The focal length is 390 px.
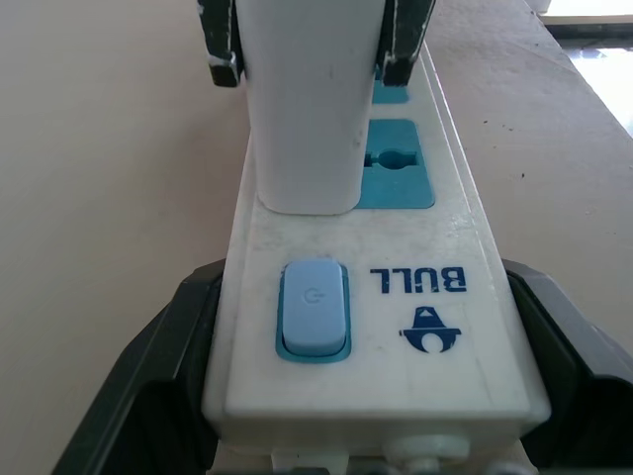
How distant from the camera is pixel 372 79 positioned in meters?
0.070

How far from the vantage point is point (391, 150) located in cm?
10.2

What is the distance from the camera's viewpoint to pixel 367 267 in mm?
80

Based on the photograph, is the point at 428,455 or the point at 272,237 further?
the point at 272,237

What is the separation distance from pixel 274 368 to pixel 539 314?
0.049m

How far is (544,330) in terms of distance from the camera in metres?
0.068

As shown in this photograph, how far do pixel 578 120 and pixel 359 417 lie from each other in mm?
160

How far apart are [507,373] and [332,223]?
4.5cm

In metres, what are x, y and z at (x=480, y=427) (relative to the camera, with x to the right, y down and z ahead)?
(0.027, 0.031, 0.064)

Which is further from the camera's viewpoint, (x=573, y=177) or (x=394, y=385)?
(x=573, y=177)

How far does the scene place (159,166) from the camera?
147 mm

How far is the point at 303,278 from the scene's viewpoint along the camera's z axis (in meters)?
0.075

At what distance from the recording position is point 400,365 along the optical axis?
6.7cm

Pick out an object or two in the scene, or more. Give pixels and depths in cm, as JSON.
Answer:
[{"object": "glossy white power strip", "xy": [376, 337], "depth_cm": 7.0}]

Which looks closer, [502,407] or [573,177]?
[502,407]

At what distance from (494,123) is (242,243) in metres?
0.125

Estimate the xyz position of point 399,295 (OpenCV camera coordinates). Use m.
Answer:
(0.016, 0.011, 0.076)

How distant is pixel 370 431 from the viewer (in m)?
0.066
